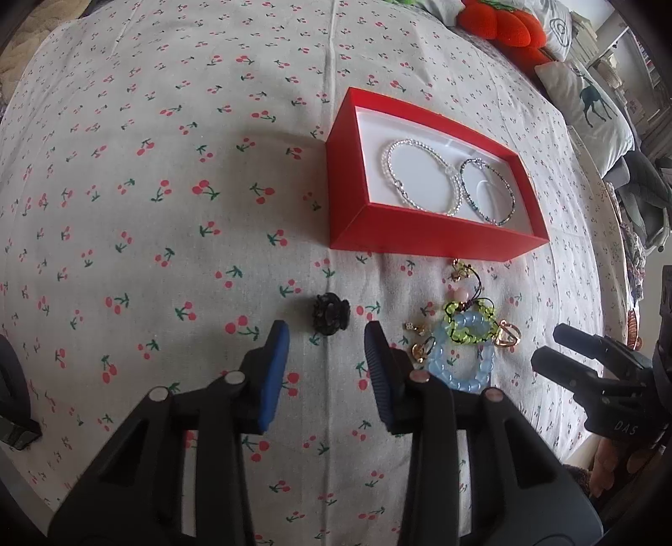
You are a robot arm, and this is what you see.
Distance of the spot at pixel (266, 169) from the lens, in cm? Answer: Roughly 15.8 cm.
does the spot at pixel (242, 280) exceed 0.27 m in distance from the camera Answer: No.
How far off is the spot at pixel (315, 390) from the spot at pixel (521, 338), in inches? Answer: Somewhere around 7.9 in.
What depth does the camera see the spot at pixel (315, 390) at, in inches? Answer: Somewhere near 5.3 in.
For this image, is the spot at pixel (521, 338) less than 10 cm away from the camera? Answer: No.
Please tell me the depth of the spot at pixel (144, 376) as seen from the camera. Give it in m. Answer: Close to 0.109 m.
